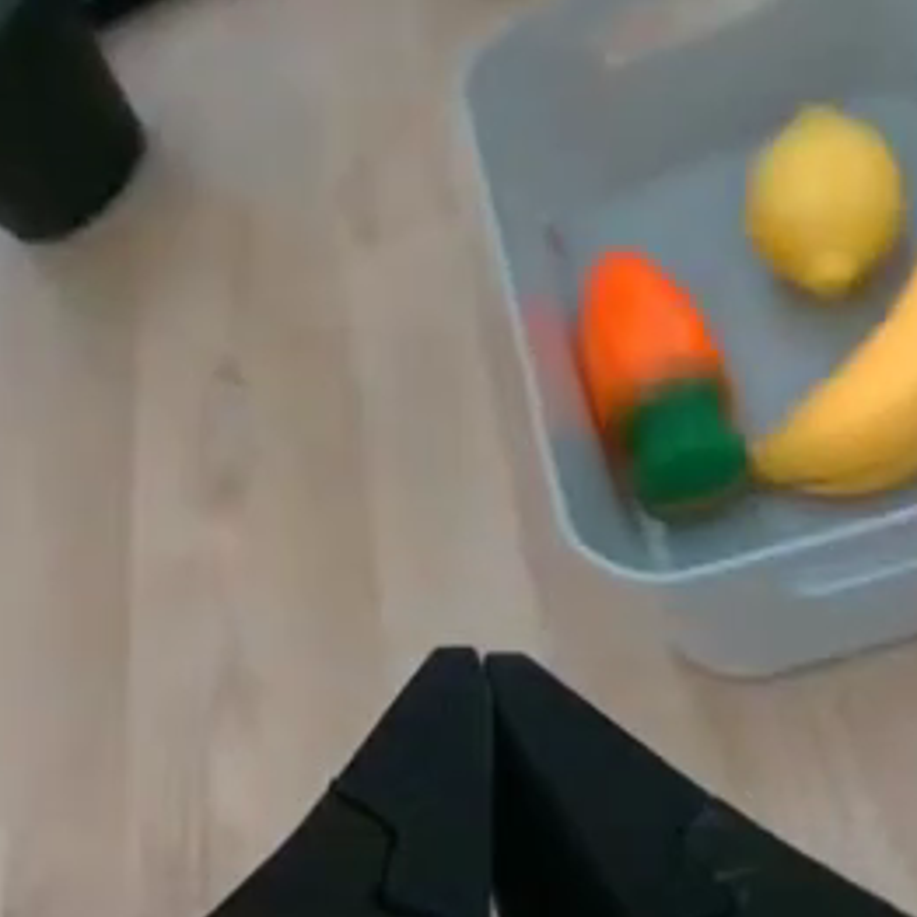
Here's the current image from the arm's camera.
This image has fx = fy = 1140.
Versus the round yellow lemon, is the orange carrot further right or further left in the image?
Left
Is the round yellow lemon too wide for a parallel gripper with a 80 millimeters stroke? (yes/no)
No
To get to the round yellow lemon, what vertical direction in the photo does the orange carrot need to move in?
Up
